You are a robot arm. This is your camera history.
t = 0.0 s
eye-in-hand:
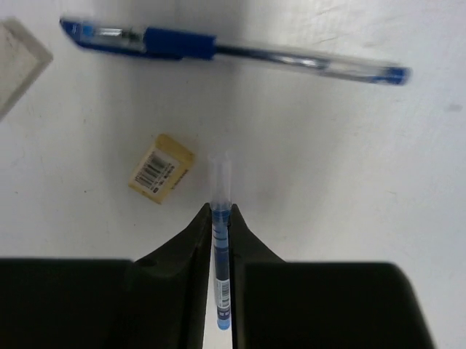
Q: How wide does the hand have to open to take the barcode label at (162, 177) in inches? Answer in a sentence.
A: The true width of the barcode label at (162, 177) is 0.6 inches.
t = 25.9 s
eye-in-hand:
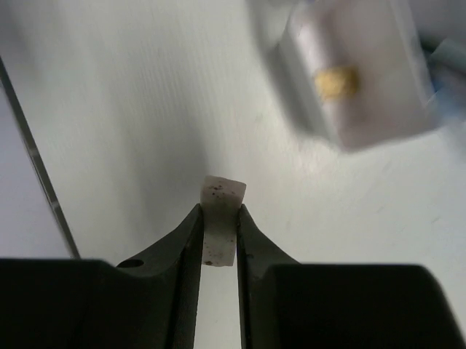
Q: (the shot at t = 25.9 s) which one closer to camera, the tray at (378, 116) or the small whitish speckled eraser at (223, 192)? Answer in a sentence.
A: Between the tray at (378, 116) and the small whitish speckled eraser at (223, 192), the one closer to the camera is the small whitish speckled eraser.
